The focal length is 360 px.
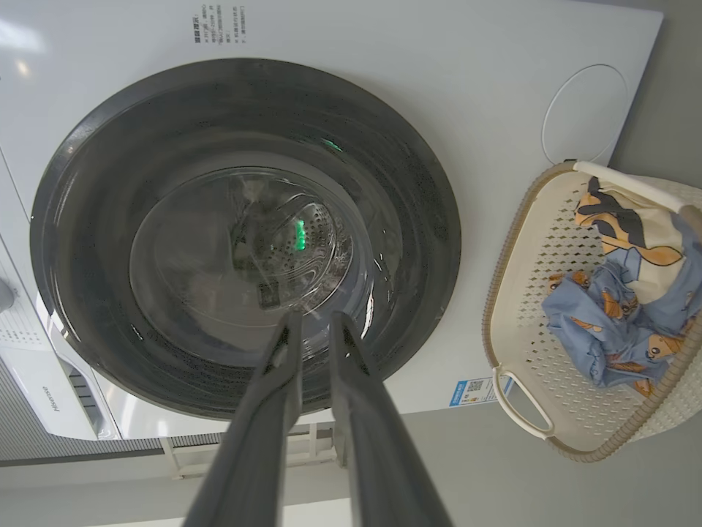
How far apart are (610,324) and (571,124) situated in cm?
21.7

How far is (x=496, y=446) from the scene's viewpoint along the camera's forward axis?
0.78 meters

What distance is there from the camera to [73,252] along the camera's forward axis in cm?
32.7

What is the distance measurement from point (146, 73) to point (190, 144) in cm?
7.1

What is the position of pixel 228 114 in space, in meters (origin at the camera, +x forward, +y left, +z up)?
(0.301, 0.105, 0.128)

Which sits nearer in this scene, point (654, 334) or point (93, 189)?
point (93, 189)

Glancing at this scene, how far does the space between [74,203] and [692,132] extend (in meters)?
0.61

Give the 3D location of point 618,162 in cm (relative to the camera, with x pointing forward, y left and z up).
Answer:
(47.1, -32.2, 12.3)

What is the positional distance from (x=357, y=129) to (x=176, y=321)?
0.32m

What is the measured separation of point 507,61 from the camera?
366 millimetres

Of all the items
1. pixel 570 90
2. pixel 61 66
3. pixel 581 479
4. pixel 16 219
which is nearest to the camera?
pixel 61 66

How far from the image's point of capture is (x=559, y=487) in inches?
24.13

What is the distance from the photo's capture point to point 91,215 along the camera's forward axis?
0.31m

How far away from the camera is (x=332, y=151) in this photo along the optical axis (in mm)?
346

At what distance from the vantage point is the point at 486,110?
1.270 ft

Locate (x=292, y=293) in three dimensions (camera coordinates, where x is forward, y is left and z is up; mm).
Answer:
(492, 81, -43)

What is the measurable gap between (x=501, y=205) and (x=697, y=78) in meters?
0.22

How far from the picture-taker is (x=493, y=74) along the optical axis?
1.212 feet

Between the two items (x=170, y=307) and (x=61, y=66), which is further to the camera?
(x=170, y=307)

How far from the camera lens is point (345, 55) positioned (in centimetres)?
32.7

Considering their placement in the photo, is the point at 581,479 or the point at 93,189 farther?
the point at 581,479

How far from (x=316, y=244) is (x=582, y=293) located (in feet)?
0.98

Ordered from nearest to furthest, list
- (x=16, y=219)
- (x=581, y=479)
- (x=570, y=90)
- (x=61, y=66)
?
(x=61, y=66)
(x=16, y=219)
(x=570, y=90)
(x=581, y=479)
